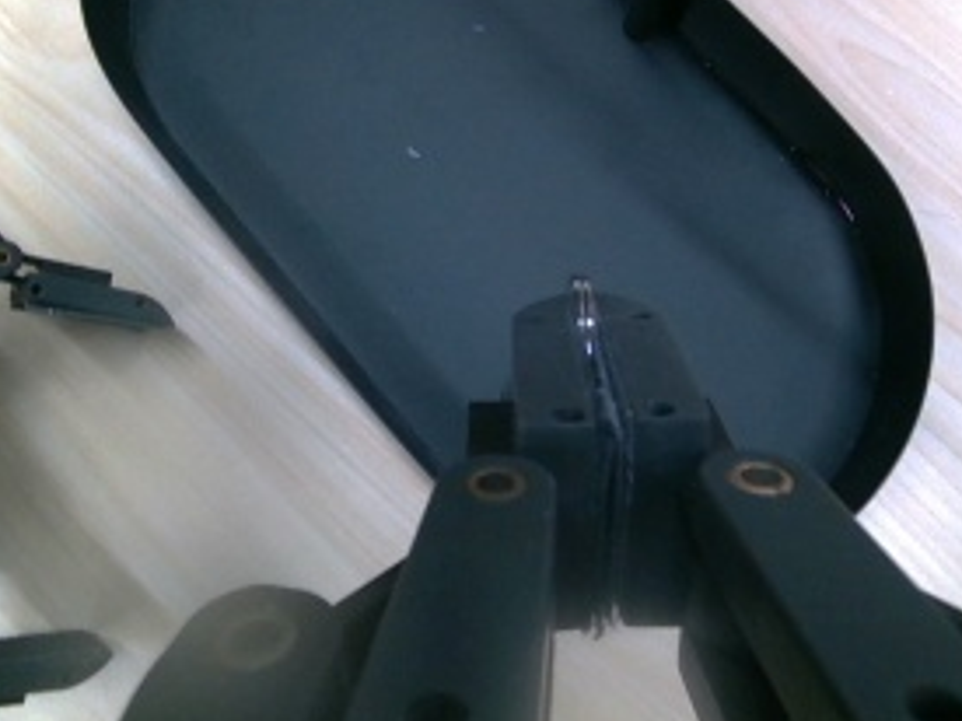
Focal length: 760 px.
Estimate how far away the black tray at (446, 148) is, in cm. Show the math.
Real span ≈ 22.6 cm
Edges: (167, 152), (906, 214)
Span in pixels = √((906 - 167)² + (214 - 152)²) = 742 px
Depth = focal length · real span / span in pixels = 760 · 22.6 / 742 = 23.1 cm
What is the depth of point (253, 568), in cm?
22.9
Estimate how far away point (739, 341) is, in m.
0.237
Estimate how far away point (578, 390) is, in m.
0.088
